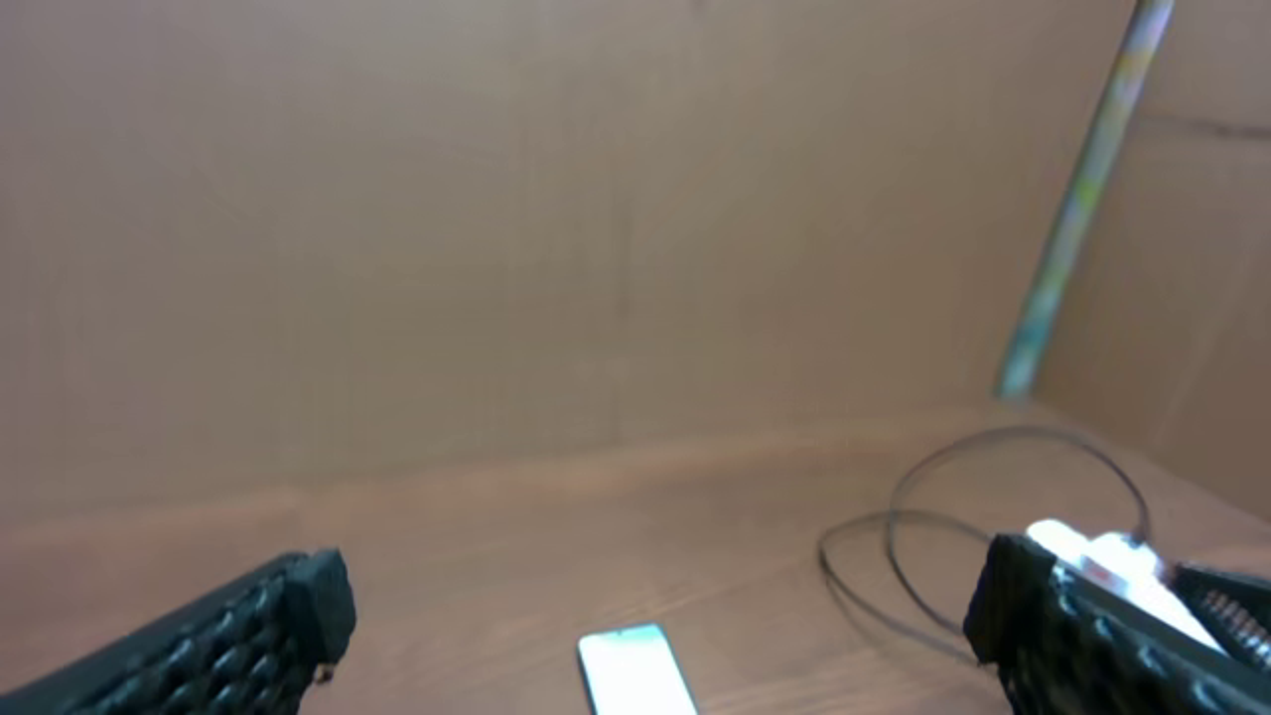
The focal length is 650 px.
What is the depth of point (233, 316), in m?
0.61
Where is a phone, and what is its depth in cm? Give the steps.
Position in the image: (638, 686)
Edge pixels: (589, 685), (676, 667)
Span in the image = √((676 - 589)² + (685 - 667)²) = 89 px
Physical span ≈ 7.2 cm
Distance = focal length · physical span / span in the image = 650 · 7.2 / 89 = 52.6 cm
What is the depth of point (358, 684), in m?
0.48
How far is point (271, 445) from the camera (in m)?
0.67
